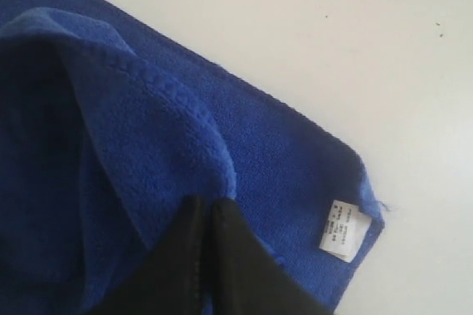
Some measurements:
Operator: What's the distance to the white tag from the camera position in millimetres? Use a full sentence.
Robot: The distance between the camera and the white tag comes out to 205 mm.
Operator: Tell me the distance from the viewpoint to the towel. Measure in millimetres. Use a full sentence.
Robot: The distance between the lens and the towel is 130 mm.
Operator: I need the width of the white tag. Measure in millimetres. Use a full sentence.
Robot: The real width of the white tag is roughly 21 mm.
